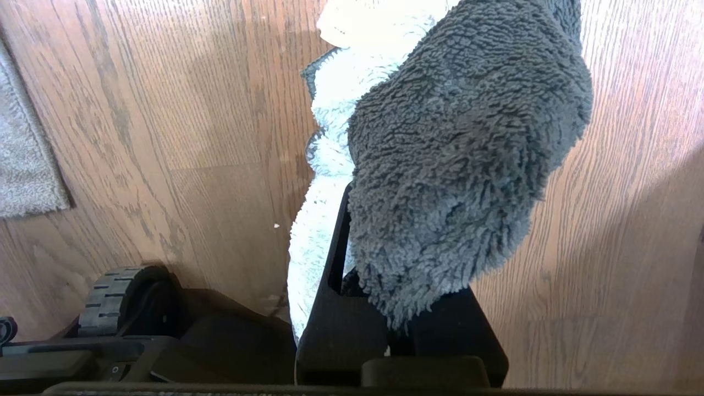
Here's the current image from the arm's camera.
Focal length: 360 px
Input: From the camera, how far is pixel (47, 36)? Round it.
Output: 41 centimeters
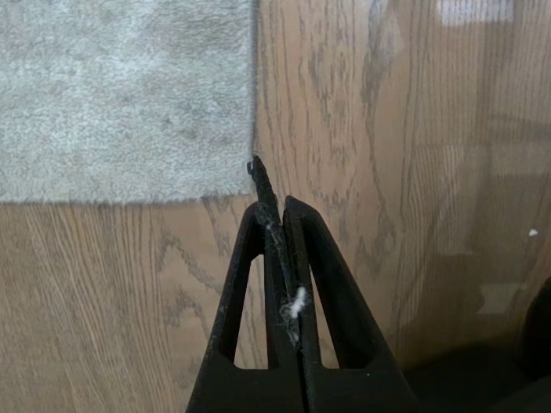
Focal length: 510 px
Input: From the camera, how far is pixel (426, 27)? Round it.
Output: 45 centimeters
